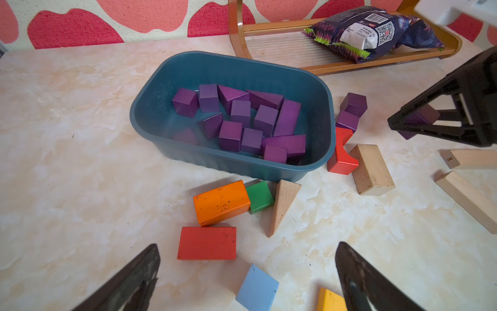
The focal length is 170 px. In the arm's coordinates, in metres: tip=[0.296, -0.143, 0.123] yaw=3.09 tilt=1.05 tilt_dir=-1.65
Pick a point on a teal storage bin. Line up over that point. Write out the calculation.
Teal storage bin: pixel (150, 88)
Where the gripper would land: (240, 262)
Error right in the picture ≈ -0.123 m
Error up in the picture ≈ 0.183 m
Picture right, in the arm's axes = (cos(yaw), sin(yaw)) = (cos(3.09), sin(3.09)) = (-0.999, 0.052)
Picture up, in the arm's axes = (-sin(yaw), cos(yaw)) = (-0.052, -0.999)
Move = error right × picture right + error up × picture up = -0.123 × (-0.999, 0.052) + 0.183 × (-0.052, -0.999) = (0.113, -0.189) m
Goal = tip + move = (0.296, -0.143) + (0.113, -0.189) = (0.409, -0.332) m
Length of the move = √(0.113² + (-0.189)²) = 0.220 m
Lined up to begin with (within 0.02 m)? 0.220 ≥ 0.02, so no
